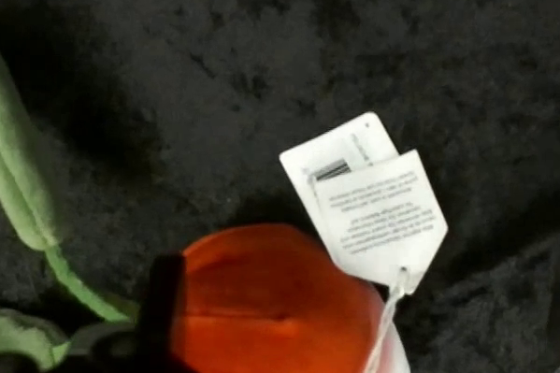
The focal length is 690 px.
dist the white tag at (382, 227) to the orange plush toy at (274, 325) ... 4.7cm
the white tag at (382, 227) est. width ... 3.5cm
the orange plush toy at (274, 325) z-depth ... 18.1cm
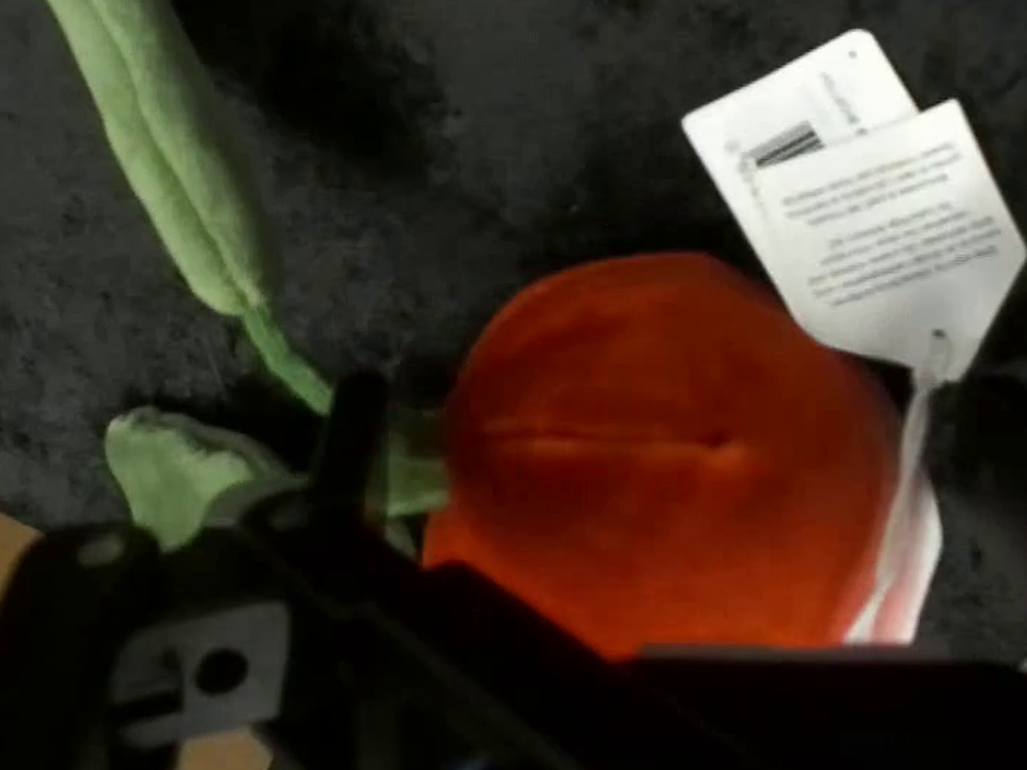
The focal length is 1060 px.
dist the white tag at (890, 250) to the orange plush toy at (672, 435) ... 4.7cm
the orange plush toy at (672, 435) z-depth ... 14.7cm
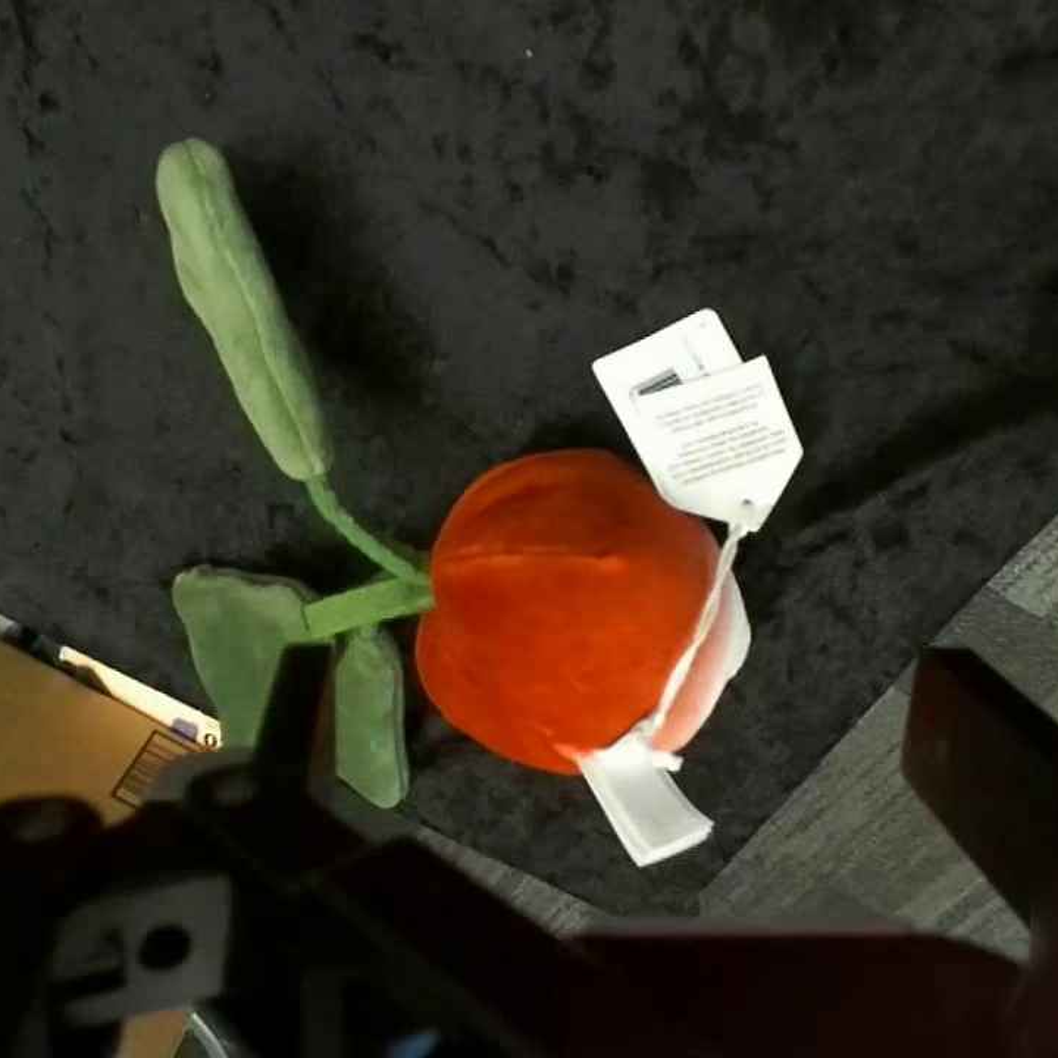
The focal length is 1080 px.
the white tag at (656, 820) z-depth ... 24.3cm
